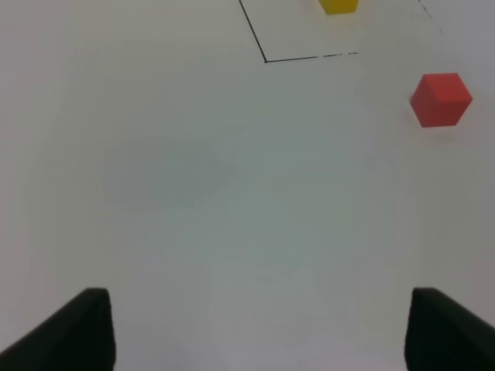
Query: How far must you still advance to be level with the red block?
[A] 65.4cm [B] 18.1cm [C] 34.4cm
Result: [C] 34.4cm
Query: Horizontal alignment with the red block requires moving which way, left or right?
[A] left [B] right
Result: [B] right
